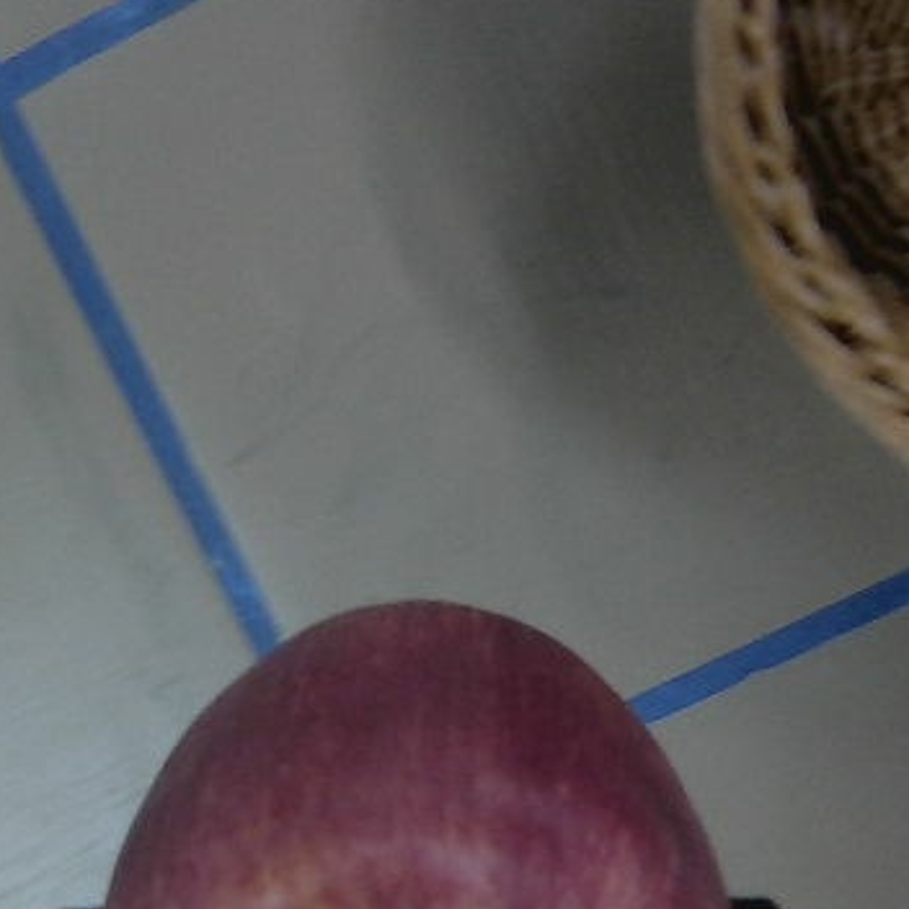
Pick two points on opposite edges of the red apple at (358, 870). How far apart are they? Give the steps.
Actual span ≈ 6.5 cm
Edge pixels: (117, 870), (716, 870)
Apparent span = 716 - 117 = 599 px
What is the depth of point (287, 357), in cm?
33.4
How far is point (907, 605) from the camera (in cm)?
34.6
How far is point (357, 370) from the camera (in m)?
0.335
